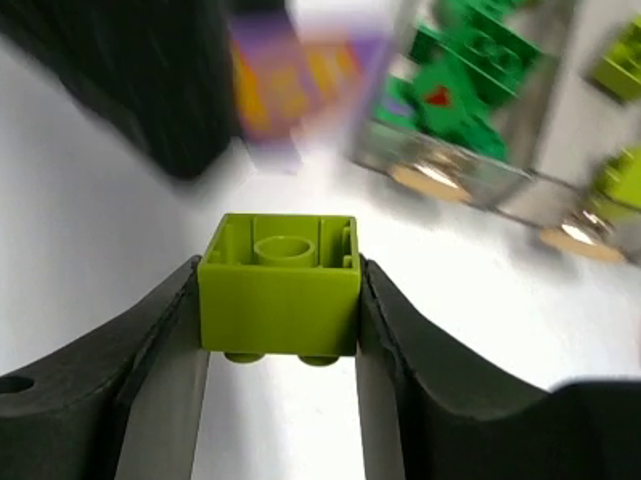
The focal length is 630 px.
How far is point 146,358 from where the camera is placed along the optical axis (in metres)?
0.091

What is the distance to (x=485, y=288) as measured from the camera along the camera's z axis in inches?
13.33

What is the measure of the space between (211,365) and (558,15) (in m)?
0.277

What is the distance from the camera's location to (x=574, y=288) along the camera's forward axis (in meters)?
0.341

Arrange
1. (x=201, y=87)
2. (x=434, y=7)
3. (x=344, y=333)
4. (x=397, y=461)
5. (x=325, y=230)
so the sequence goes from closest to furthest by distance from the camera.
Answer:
(x=397, y=461) < (x=201, y=87) < (x=344, y=333) < (x=325, y=230) < (x=434, y=7)

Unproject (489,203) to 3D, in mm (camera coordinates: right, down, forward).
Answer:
(89, -20, 332)

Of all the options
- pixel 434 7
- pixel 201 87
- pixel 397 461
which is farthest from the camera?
pixel 434 7

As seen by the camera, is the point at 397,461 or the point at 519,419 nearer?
the point at 519,419

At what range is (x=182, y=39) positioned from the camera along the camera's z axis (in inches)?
4.04

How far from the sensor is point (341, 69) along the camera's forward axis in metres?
0.110

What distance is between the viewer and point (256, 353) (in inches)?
5.11

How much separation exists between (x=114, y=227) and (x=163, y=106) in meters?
0.244

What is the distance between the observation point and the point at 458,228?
345 millimetres

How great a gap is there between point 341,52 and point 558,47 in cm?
25.5

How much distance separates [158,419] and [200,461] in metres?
0.234

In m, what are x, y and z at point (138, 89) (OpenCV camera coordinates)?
(-0.031, -0.026, 0.107)

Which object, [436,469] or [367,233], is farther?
[367,233]

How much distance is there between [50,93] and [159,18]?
11.15 inches

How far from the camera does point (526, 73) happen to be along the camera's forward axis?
33.1cm

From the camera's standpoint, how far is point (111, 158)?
344 mm

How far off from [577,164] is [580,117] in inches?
1.13

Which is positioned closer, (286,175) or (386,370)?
(386,370)

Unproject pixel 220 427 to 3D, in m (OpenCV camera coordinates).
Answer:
(-0.050, 0.093, 0.318)
